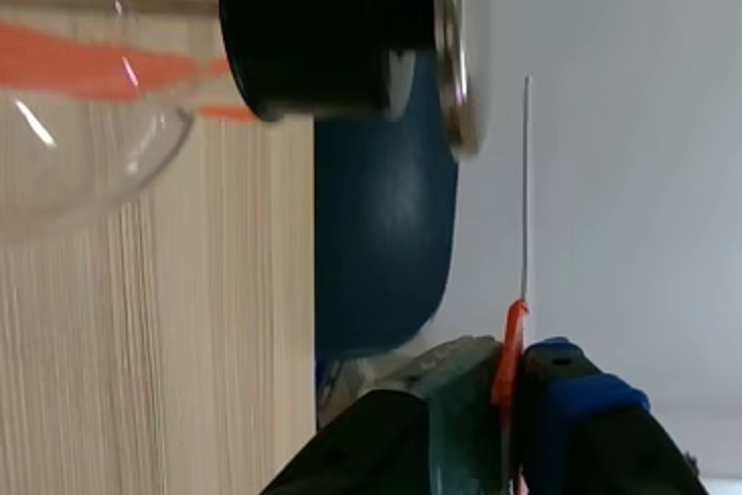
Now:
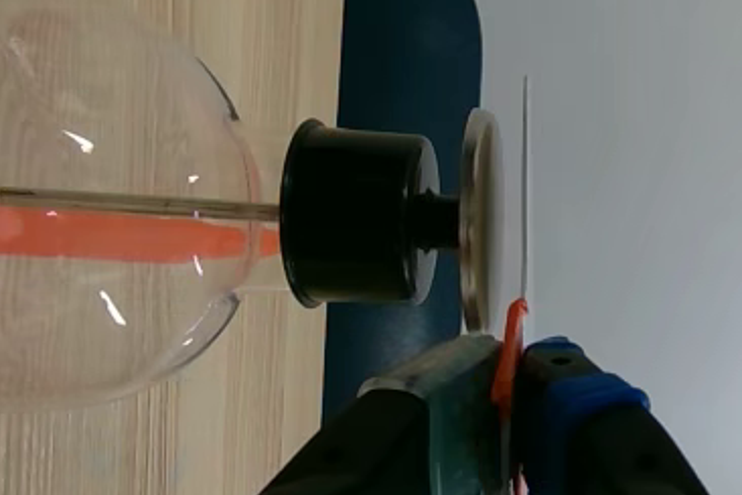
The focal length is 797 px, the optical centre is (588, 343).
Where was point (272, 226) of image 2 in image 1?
[213, 21]
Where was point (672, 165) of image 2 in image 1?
[679, 13]
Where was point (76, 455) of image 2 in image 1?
[47, 309]
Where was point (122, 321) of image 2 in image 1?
[54, 142]
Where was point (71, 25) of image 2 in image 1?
out of view
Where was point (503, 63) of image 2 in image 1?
out of view
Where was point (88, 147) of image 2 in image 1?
out of view
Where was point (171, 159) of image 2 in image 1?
out of view
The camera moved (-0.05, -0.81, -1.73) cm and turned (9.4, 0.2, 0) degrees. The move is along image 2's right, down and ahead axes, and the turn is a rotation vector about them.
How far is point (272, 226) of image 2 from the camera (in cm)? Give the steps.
Match in image 1: (213, 21)
Lens distortion: small
With the camera's turn undone = (213, 21) rotated by (-9.4, -0.2, 0) degrees = (228, 164)
Parallax in y = 164 - 226 = -62 px
Pixels from centre = 164 - 343 = -179 px
Depth = (focal length * move down - pixels from centre * move ahead) / parallax = (797 * (-0.81) - (-179) * (-1.73)) / (-62) = (-645.57 - 309.67) / (-62) = -955.24 / (-62) = 15.4 cm
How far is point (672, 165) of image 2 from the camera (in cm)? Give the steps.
Match in image 1: (679, 13)
Lens distortion: small
With the camera's turn undone = (679, 13) rotated by (-9.4, -0.2, 0) degrees = (672, 158)
Parallax in y = 158 - 165 = -7 px, too small to triangulate
Depth by eye ~ 119.2 cm
